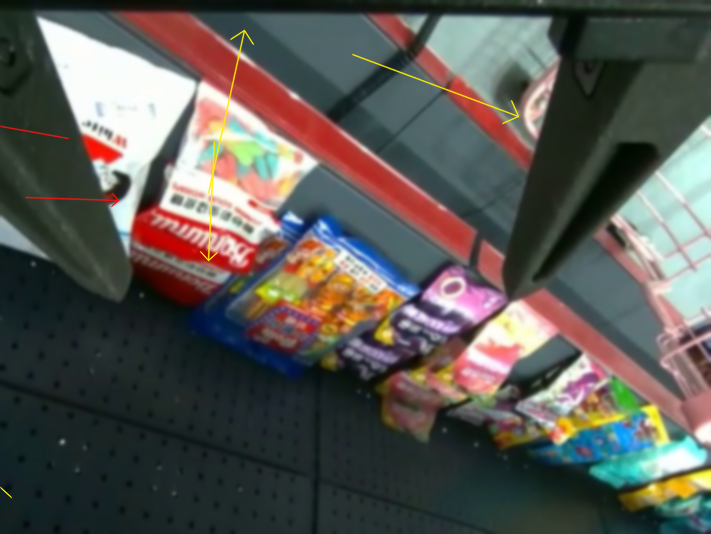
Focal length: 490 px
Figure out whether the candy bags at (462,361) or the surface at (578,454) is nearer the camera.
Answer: the candy bags at (462,361)
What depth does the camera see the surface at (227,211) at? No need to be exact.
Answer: 48 centimetres
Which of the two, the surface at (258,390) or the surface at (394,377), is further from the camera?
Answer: the surface at (394,377)
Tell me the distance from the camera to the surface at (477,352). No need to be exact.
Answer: 68 centimetres
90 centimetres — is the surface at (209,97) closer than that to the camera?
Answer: yes
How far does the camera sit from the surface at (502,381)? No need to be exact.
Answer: 74 centimetres
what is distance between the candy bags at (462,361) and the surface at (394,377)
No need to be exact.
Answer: 12 centimetres
